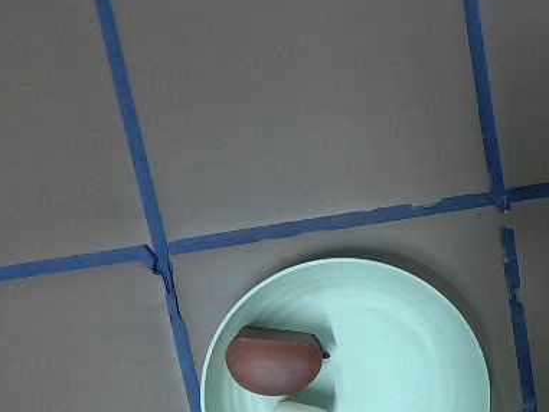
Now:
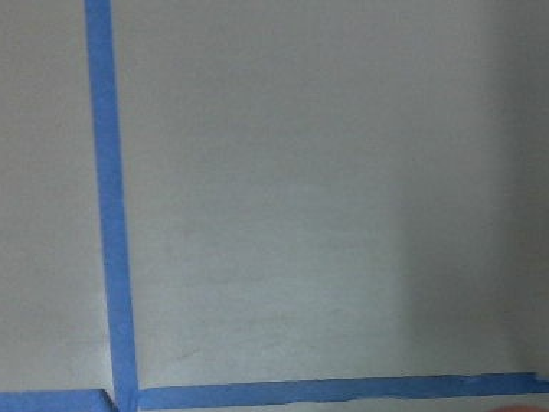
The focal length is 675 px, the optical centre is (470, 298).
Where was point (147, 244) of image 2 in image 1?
[158, 150]
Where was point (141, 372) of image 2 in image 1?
[167, 231]
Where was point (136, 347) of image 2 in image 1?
[161, 216]
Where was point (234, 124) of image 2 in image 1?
[197, 69]
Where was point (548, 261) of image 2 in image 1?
[406, 130]
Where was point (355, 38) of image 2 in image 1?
[261, 5]
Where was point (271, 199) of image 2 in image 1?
[227, 113]
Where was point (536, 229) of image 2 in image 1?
[395, 110]
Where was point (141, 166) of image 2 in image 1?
[147, 103]
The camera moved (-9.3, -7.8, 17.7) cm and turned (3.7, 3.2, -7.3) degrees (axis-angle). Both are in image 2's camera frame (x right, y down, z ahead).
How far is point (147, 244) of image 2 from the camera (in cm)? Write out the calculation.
In image 1: (158, 150)
Lens distortion: small
Corrected for the turn = (158, 150) rotated by (-3.7, -3.2, 7.3) degrees = (135, 151)
Disparity in y = 151 - 244 = -93 px
Pixels from centre = 151 - 298 = -147 px
Depth = (focal length · move down - pixels from centre · move ahead) / disparity = (675 · (-7.8) - (-147) · 17.7) / (-93) = (-5265 - (-2601.9)) / (-93) = -2663.1 / (-93) = 28.6 cm
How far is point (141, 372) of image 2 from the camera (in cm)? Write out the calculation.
In image 1: (167, 231)
Lens distortion: small
Corrected for the turn = (167, 231) rotated by (-3.7, -3.2, 7.3) degrees = (131, 232)
Disparity in y = 232 - 372 = -140 px
Pixels from centre = 232 - 298 = -66 px
Depth = (focal length · move down - pixels from centre · move ahead) / disparity = (675 · (-7.8) - (-66) · 17.7) / (-140) = (-5265 - (-1168.2)) / (-140) = -4096.8 / (-140) = 29.3 cm
